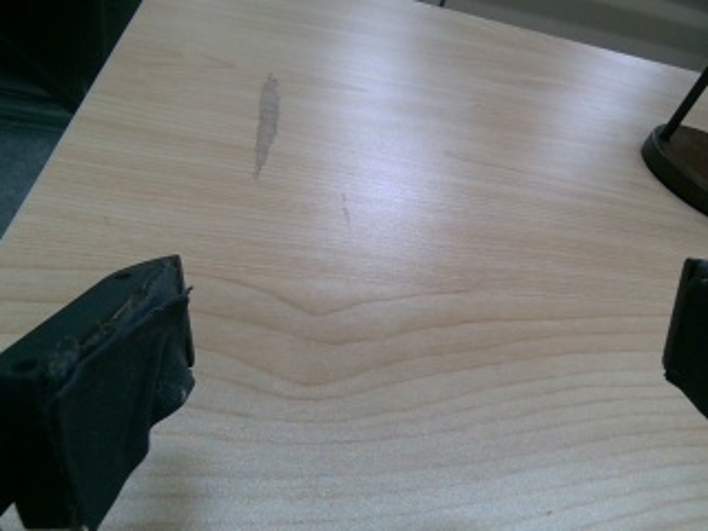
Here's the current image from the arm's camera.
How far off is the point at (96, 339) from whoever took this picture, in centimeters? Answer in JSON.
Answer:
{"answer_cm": 6.3}
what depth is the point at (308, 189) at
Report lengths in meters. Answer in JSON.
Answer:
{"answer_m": 0.193}
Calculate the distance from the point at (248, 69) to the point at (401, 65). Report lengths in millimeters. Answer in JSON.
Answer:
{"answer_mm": 105}
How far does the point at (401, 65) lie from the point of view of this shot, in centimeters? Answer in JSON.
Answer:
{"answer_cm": 30.6}
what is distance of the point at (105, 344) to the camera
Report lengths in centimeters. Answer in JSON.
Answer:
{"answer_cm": 6.4}
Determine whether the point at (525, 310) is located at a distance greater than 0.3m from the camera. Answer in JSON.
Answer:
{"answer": false}
